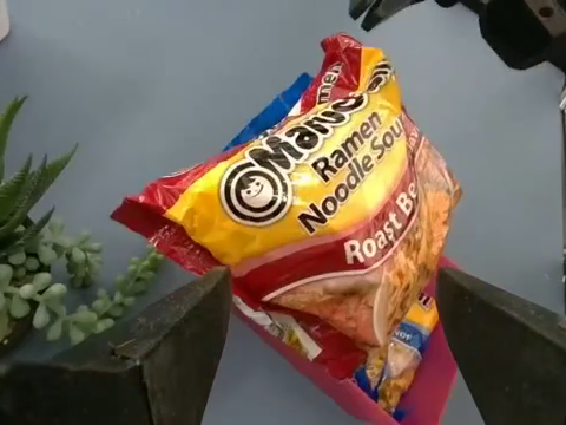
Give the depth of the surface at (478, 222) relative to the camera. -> Somewhere near 40.0 centimeters.
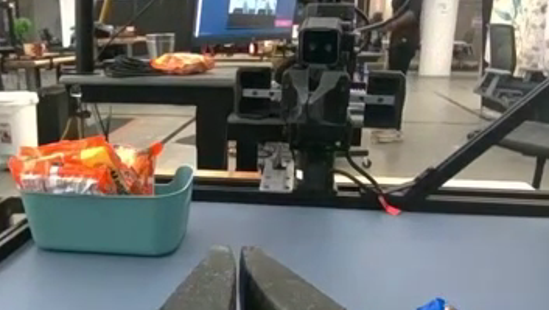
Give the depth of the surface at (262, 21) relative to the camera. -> Somewhere near 135.3 centimeters.
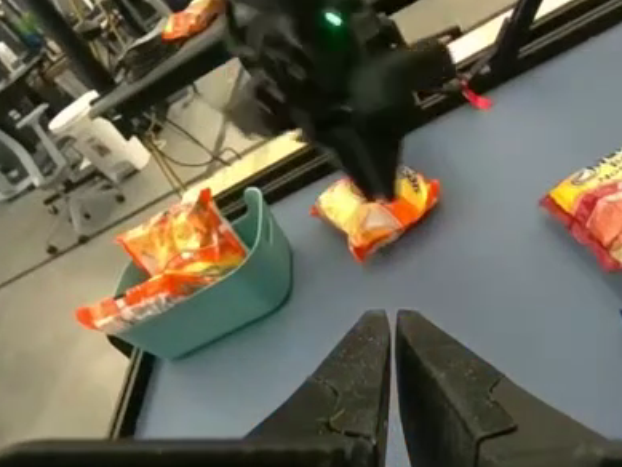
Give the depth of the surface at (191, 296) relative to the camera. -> Somewhere near 50.5 centimeters.
